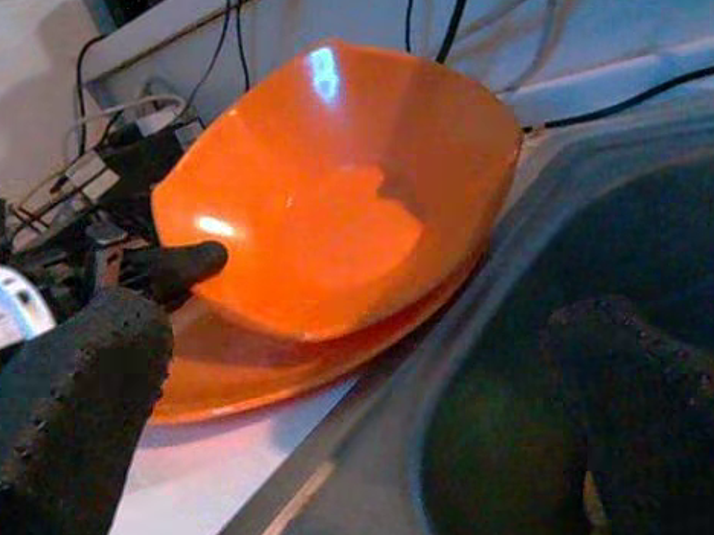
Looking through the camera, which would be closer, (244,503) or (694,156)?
(244,503)

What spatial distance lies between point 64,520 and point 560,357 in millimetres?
73

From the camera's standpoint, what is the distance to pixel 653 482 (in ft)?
0.26

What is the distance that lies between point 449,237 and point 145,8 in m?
0.64

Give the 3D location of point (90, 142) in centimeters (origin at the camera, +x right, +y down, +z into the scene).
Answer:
(-36.2, -17.1, 79.5)

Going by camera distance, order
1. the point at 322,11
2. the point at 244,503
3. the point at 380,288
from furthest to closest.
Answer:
the point at 322,11 > the point at 380,288 > the point at 244,503

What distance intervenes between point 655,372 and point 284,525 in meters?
0.16

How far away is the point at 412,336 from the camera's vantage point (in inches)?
11.34

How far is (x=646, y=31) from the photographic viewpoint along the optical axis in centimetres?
45.7

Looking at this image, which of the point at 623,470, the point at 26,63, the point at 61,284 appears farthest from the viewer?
the point at 26,63

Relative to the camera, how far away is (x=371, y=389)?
261 millimetres

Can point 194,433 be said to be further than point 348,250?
No

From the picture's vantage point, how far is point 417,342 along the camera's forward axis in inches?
11.18

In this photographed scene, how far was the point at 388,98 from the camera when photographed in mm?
384

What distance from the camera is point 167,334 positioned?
0.09 m

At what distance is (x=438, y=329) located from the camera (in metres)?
0.29

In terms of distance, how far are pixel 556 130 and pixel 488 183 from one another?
21.4cm

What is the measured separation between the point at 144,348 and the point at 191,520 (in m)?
0.17

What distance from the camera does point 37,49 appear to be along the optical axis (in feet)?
2.57

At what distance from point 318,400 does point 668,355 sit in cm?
20.6

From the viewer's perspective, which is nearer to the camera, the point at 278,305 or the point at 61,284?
the point at 61,284

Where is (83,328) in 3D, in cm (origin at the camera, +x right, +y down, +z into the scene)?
(-3.7, 0.8, 7.9)

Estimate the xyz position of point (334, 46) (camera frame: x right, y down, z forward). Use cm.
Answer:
(-1.5, -14.4, 39.0)
